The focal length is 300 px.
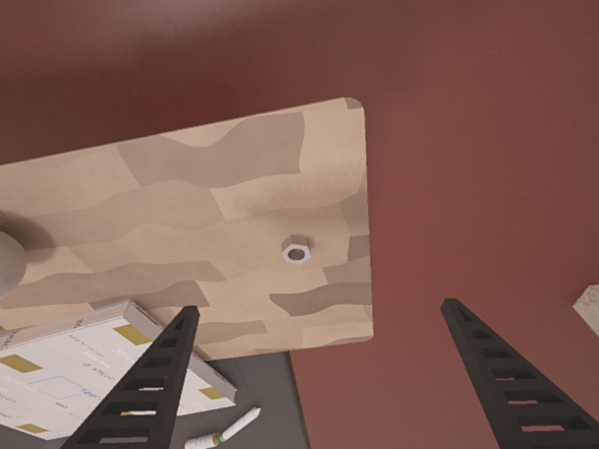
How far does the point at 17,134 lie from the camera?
88.4 centimetres

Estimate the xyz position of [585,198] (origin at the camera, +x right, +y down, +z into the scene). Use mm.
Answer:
(1049, -96, 1136)

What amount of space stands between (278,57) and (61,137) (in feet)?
2.268

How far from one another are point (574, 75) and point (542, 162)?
0.898 ft

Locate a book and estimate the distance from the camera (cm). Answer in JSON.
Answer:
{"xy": [74, 371], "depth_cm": 25.2}

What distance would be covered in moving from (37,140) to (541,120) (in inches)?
60.16

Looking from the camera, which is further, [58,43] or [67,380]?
[58,43]

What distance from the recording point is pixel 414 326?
1.653 m

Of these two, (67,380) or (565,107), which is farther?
(565,107)

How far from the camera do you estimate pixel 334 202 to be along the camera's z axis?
6.67 inches

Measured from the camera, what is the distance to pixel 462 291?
4.813 feet

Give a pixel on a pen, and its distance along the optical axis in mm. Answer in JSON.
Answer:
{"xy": [239, 424], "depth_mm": 370}

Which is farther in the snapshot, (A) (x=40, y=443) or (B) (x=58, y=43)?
(B) (x=58, y=43)

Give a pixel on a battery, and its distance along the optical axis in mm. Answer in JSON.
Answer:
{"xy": [202, 442], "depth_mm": 402}

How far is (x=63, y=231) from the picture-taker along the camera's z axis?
174 millimetres

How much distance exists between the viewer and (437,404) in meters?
2.387

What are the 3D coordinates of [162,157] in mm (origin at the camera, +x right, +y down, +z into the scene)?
(-67, -33, 147)

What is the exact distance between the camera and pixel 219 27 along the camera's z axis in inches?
29.02

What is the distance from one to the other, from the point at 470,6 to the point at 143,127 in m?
0.920

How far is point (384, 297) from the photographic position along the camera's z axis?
4.833ft

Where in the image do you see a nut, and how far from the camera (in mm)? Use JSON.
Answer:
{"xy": [296, 254], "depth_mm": 190}
